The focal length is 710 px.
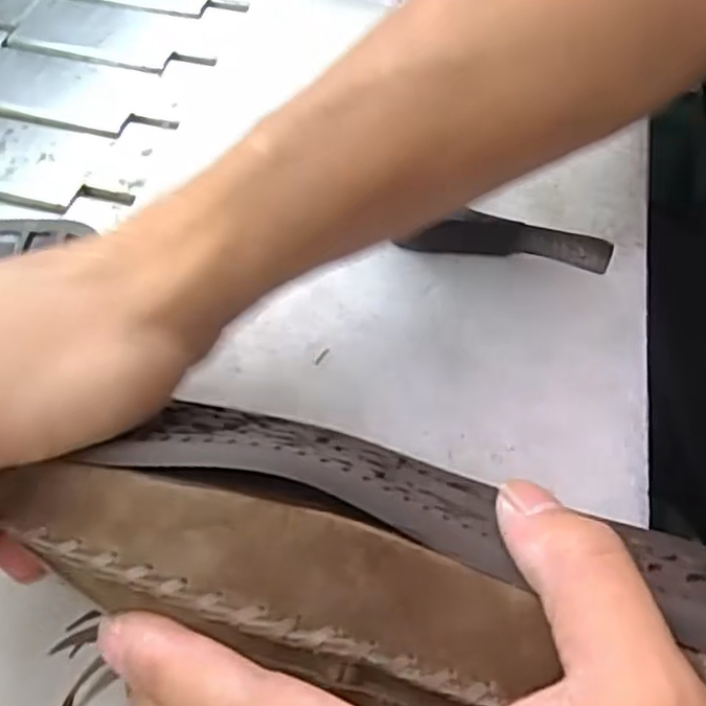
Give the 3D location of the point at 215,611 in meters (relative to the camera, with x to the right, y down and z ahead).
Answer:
(-0.032, 0.059, 0.194)

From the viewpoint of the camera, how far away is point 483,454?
0.291 metres

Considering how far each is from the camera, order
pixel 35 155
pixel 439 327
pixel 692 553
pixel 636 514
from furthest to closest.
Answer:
1. pixel 35 155
2. pixel 439 327
3. pixel 636 514
4. pixel 692 553

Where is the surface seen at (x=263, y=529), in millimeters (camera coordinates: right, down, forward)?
(-22, 42, 197)

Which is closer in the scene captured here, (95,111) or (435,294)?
(435,294)

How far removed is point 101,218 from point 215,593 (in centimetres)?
29.0

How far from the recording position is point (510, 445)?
0.957 feet

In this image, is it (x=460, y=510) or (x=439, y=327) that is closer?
(x=460, y=510)

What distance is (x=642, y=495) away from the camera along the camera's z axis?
0.283m

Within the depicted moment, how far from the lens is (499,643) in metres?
0.193

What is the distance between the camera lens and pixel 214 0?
51.4 centimetres

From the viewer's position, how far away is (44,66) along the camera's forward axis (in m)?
0.493

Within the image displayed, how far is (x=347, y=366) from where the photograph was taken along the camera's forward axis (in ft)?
1.023

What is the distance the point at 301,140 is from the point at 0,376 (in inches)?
3.90

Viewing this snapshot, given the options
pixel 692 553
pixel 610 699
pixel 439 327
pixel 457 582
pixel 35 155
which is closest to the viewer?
pixel 610 699

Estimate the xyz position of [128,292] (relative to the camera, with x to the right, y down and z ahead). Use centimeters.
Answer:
(-6.1, -1.9, 20.1)

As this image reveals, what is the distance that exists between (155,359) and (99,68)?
0.372 m

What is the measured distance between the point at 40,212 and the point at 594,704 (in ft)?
1.274

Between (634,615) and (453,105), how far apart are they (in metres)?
0.147

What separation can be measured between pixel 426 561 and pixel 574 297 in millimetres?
165

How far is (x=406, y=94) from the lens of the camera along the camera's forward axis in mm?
211

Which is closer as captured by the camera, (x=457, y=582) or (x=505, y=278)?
(x=457, y=582)

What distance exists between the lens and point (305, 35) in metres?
0.439
